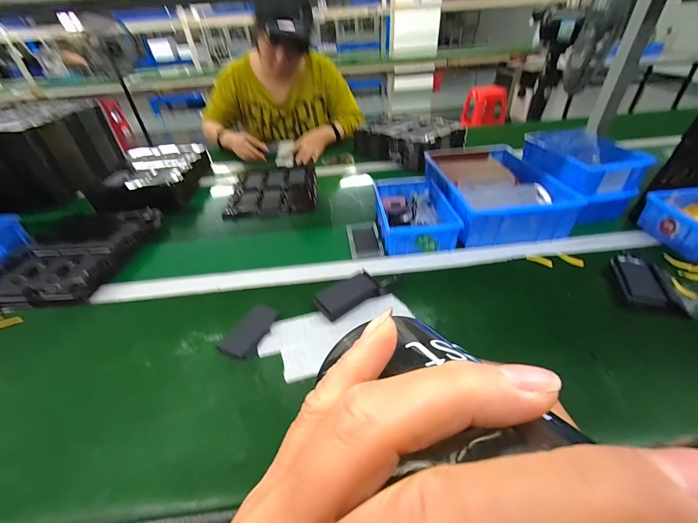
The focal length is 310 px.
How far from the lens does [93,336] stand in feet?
1.481

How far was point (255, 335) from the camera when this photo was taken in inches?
17.02

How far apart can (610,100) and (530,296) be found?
2.371 ft

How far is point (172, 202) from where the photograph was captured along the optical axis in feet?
2.473

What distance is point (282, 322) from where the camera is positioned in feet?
1.479

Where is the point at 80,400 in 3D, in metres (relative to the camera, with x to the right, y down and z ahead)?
(-0.326, 0.169, 0.373)

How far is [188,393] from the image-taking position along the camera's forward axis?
37.7cm

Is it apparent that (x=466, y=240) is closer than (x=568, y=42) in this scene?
Yes

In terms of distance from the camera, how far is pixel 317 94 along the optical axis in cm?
110.3

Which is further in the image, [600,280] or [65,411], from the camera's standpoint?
[600,280]

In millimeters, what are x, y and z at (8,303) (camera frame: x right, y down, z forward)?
(-558, 69, 505)

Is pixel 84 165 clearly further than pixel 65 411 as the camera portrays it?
Yes

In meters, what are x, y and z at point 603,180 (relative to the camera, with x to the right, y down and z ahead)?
(0.485, -0.155, 0.587)

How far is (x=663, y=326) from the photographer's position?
410mm

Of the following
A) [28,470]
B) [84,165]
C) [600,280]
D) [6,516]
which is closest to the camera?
[6,516]

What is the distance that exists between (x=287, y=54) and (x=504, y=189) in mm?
760

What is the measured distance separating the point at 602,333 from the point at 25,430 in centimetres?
72.8

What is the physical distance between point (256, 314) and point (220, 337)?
0.058 m

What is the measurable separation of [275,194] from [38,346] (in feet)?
1.688

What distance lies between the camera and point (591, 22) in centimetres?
116.7

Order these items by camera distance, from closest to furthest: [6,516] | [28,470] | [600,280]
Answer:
[6,516] → [28,470] → [600,280]

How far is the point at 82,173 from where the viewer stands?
87.8cm

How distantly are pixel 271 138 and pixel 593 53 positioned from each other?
4.339ft
